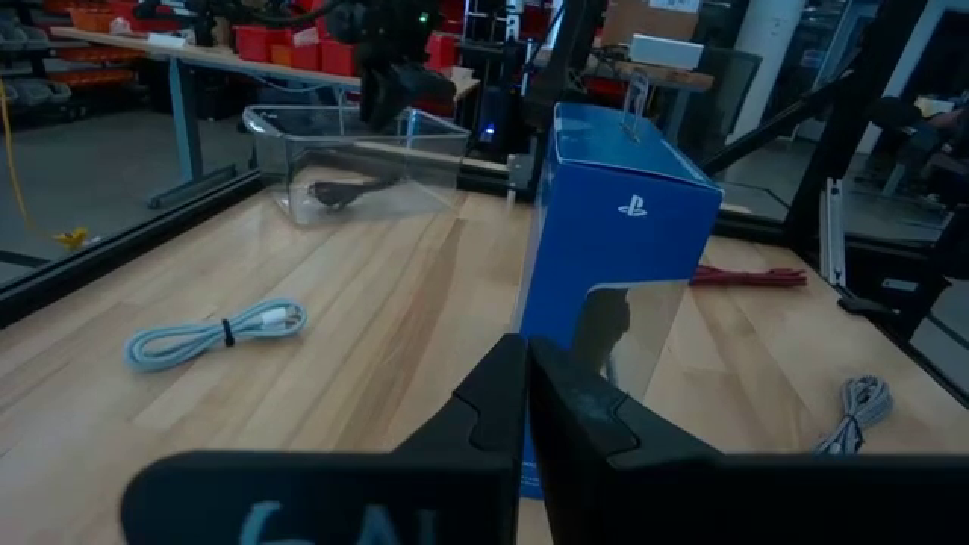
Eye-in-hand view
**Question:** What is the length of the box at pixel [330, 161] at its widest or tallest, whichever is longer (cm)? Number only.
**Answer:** 23.4

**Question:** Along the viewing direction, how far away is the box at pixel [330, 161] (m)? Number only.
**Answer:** 0.533

